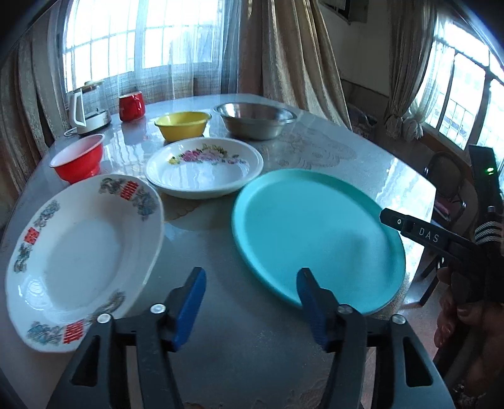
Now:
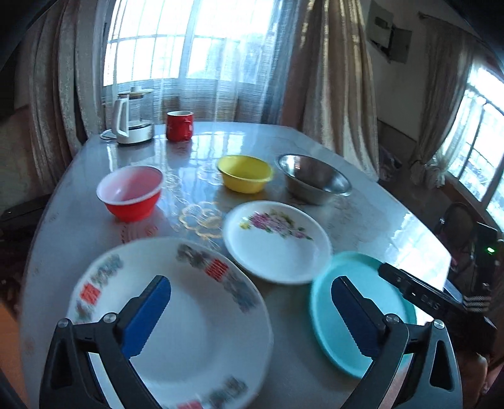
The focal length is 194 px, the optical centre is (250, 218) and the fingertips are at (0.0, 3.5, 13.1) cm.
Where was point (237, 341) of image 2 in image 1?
[133, 252]
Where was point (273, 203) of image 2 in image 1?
[204, 138]
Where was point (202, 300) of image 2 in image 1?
[117, 225]
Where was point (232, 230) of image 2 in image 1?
[159, 165]
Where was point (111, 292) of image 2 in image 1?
[47, 231]
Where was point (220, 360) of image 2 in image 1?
[117, 278]
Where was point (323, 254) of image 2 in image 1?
[253, 168]
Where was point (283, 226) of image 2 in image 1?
[216, 157]
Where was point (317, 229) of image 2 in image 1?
[250, 152]
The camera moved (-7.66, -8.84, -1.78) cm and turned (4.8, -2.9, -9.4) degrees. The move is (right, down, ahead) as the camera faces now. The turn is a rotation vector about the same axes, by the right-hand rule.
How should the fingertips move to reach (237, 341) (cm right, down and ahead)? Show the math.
Match in image 1: (133, 252)
Lens distortion: too large to triangulate
Depth ≈ 14.9 cm
Right of the camera ≈ -1.1 cm
Down from the camera ≈ 11.1 cm
Offset = (right, down, depth) − fingertips = (-1.1, 11.1, 14.9) − (0.0, 3.5, 13.1) = (-1.1, 7.6, 1.8) cm
Between the fingers? no
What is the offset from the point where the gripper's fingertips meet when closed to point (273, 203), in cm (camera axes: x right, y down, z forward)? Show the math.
Match in image 1: (204, 138)
Lens distortion: too large to triangulate
Depth ≈ 31.9 cm
Right of the camera = (x − centre x) × depth / focal length = (273 − 250) × 31.9 / 194 = 3.8 cm
Down from the camera = (y − centre y) × depth / focal length = (203 − 218) × 31.9 / 194 = -2.5 cm
Offset = (right, down, depth) − fingertips = (3.8, -2.5, 31.9) − (0.0, 3.5, 13.1) = (3.8, -6.0, 18.8) cm
Between the fingers? no
